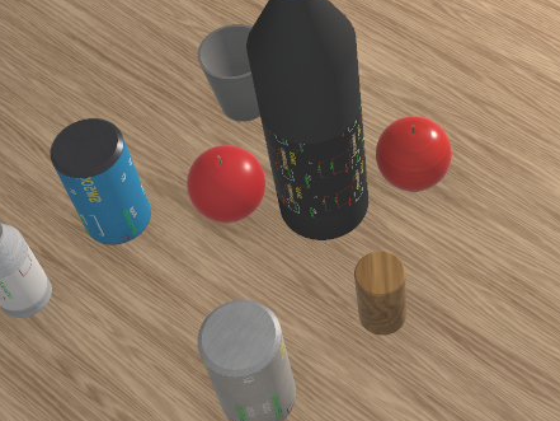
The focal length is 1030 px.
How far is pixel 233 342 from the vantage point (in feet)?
2.631

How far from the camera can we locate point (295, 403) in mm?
899

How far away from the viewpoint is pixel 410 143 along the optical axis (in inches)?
37.56

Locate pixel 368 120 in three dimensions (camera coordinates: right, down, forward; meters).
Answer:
(0.092, -0.093, 1.058)

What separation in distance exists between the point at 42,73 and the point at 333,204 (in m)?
0.400

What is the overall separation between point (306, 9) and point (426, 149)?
0.239m

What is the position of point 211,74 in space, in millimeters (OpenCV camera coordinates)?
(-67, -133, 1008)

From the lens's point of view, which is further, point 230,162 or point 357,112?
point 230,162

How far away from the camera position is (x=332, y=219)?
0.956 metres

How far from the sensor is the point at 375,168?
1024 millimetres

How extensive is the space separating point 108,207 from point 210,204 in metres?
0.092

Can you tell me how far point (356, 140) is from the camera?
887mm

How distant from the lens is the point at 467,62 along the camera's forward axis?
108.5 cm

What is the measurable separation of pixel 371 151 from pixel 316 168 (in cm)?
16.3

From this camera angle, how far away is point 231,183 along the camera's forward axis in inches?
37.62

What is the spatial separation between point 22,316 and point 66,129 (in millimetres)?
181

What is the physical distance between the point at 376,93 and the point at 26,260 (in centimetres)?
39.6

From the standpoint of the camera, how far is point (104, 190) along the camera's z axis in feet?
3.055

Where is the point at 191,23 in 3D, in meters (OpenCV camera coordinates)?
(-0.100, -0.211, 1.161)
